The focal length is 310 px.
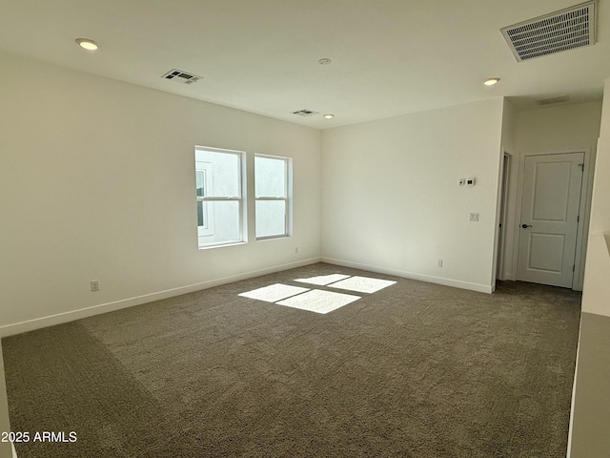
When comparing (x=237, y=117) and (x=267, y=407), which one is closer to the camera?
(x=267, y=407)

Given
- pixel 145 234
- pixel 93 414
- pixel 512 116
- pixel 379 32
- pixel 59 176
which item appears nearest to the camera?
pixel 93 414

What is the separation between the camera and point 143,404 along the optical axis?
2105mm

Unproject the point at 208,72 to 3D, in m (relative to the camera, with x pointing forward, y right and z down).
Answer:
(3.45, -1.08, -1.73)

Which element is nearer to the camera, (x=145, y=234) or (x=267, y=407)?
(x=267, y=407)

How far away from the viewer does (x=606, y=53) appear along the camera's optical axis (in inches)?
113

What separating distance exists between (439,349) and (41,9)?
4234mm

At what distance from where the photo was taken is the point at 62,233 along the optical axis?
3404mm

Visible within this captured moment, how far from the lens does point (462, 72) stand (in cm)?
340

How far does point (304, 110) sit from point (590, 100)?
405 cm

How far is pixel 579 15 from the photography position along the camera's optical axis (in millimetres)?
2291

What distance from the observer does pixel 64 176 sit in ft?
11.1

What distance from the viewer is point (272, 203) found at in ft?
19.1

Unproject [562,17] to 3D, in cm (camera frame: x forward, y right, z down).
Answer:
(232, 193, -158)

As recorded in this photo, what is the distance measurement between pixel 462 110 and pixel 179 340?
4822 millimetres

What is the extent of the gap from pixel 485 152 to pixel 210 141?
158 inches

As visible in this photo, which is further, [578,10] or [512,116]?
[512,116]

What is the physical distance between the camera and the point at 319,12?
2299 millimetres

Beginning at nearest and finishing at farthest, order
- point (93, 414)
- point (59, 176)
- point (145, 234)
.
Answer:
point (93, 414), point (59, 176), point (145, 234)

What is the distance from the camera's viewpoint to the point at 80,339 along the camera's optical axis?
3062 mm

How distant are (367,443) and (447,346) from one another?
1.53 meters

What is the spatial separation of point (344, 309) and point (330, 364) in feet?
4.23

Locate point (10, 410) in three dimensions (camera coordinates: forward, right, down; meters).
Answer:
(2.02, -1.92, 1.18)
